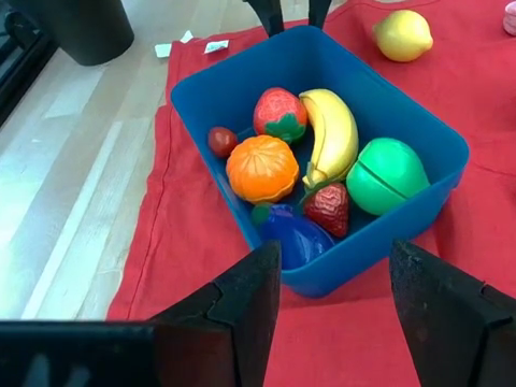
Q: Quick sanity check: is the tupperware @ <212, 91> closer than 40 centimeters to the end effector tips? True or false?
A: true
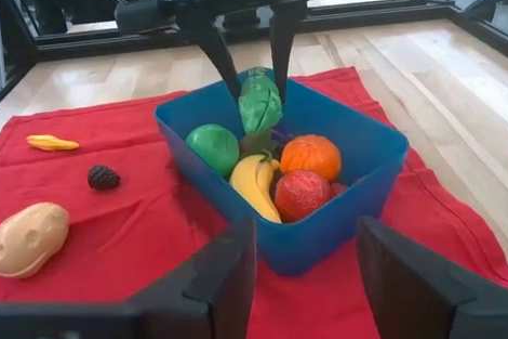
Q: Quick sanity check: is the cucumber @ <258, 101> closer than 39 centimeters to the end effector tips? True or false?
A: true
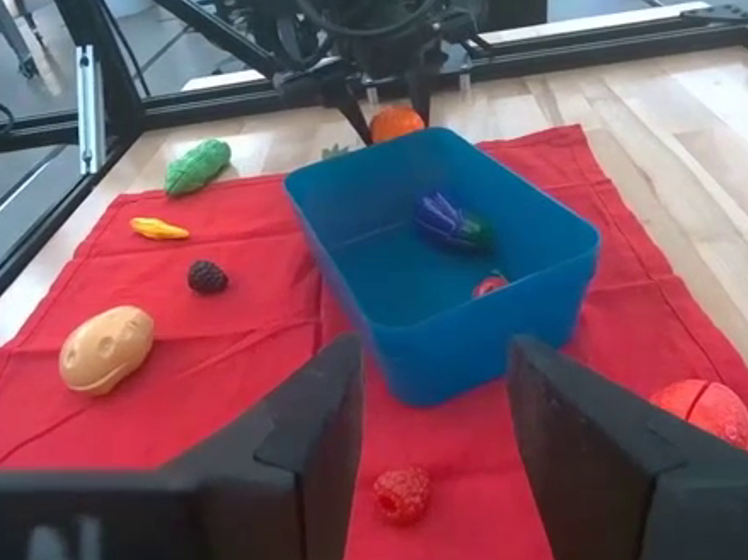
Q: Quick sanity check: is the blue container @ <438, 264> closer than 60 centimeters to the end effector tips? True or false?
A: true
